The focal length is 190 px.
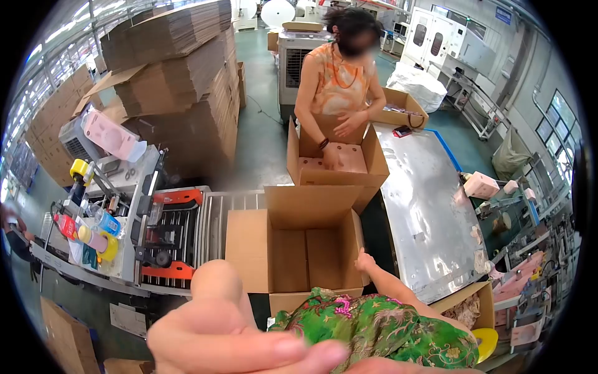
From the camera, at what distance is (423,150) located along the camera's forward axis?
1090 millimetres

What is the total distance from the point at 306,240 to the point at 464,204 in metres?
1.010

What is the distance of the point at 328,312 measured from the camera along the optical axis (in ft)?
0.885

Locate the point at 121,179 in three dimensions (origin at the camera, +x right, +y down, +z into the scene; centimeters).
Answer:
(-88.9, -4.2, 69.0)

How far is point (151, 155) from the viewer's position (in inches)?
30.55

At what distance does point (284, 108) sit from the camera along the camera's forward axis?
6.968 feet

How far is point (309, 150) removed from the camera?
42.90 inches

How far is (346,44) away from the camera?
0.632m

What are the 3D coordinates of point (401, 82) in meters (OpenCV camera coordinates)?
(1.853, -1.820, 2.563)

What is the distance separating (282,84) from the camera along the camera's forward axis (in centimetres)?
173.1

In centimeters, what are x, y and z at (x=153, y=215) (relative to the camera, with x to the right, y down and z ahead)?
(-66.5, 13.3, 72.6)

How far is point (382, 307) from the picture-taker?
24.9cm

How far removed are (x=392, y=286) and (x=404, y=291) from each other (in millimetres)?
52

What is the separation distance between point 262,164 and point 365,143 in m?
1.129

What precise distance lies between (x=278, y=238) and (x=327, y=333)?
0.791 m

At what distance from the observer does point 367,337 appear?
19.6cm
